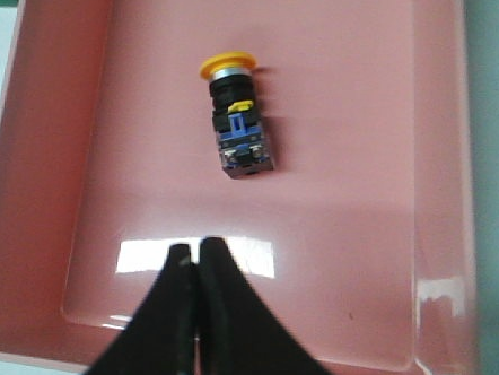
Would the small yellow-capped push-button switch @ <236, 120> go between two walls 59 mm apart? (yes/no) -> yes
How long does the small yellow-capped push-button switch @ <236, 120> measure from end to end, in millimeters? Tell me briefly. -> The longest measurement of the small yellow-capped push-button switch @ <236, 120> is around 74 mm.
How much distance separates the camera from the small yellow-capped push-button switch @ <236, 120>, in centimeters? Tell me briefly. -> The small yellow-capped push-button switch @ <236, 120> is at a depth of 31.7 cm.
